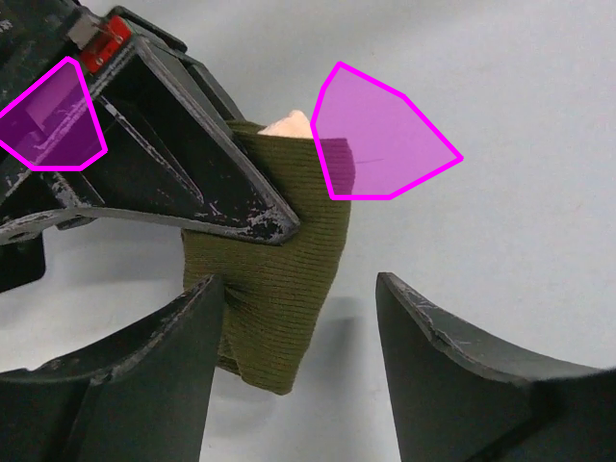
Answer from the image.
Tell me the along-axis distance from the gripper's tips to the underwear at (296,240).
0.010 metres
